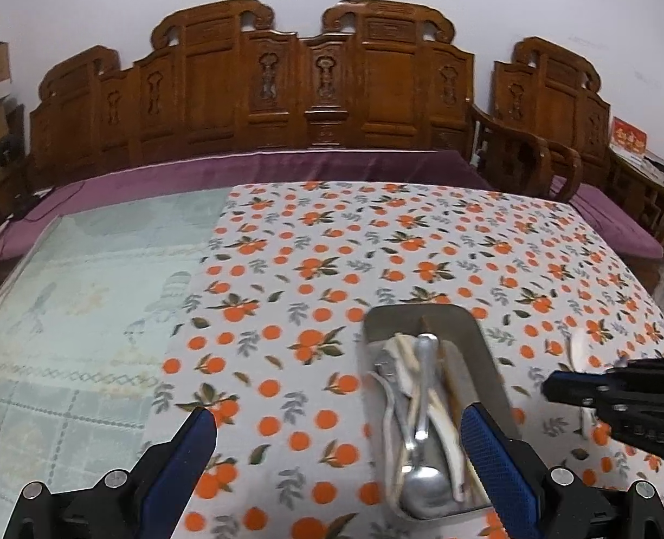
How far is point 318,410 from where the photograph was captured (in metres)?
0.29

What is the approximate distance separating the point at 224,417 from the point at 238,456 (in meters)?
0.04

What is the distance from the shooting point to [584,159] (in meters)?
1.23

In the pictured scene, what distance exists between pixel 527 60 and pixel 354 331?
149.9 centimetres

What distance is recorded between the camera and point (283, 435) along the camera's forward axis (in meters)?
0.27

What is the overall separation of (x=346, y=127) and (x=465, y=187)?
524mm

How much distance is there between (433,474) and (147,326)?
0.37 meters

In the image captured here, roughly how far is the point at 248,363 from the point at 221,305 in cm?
10.2

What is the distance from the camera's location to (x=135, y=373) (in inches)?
12.74

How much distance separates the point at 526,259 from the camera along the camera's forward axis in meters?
0.51

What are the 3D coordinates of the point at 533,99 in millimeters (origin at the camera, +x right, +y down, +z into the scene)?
(877, -800, 1157)

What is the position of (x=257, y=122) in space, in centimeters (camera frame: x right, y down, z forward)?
(-29.1, -59.2, 121.2)

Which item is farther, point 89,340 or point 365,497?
point 89,340

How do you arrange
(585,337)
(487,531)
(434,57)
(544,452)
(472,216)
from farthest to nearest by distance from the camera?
(434,57) → (472,216) → (585,337) → (544,452) → (487,531)

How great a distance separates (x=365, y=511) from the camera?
8.57 inches

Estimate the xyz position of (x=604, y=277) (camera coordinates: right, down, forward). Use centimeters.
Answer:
(52.3, -0.8, 48.6)

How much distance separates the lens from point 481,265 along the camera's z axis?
48.2 centimetres

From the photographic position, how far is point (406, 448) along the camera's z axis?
0.26 meters

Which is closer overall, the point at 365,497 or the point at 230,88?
the point at 365,497

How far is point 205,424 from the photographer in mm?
101

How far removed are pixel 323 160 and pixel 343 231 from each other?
663 mm

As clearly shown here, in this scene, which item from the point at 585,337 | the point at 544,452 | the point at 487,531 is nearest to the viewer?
the point at 487,531

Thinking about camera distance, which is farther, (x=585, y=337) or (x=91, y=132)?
(x=91, y=132)
